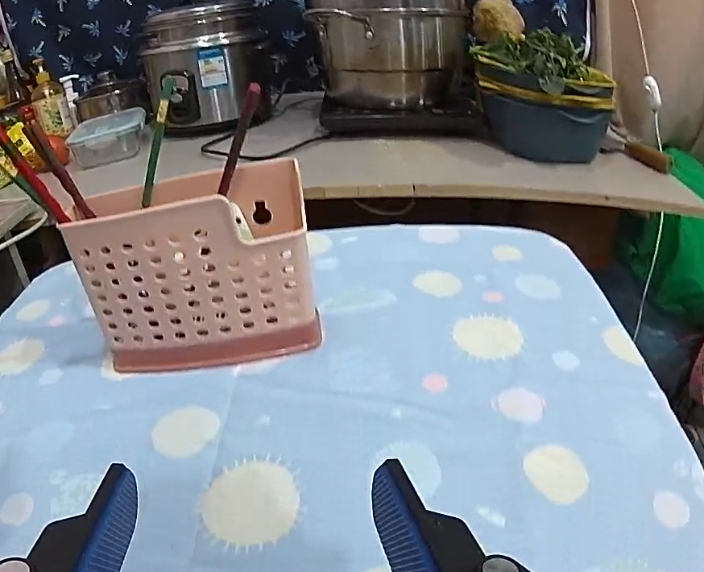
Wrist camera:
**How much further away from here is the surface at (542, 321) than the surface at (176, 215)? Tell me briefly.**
by 103mm

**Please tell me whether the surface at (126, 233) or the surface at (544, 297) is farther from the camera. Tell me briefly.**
The surface at (544, 297) sits farther back.

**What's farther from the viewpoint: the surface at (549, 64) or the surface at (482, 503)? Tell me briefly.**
Farther: the surface at (549, 64)

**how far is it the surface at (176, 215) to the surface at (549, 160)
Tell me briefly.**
Just about 615mm.

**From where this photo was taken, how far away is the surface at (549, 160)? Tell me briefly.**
Looks like 735mm.

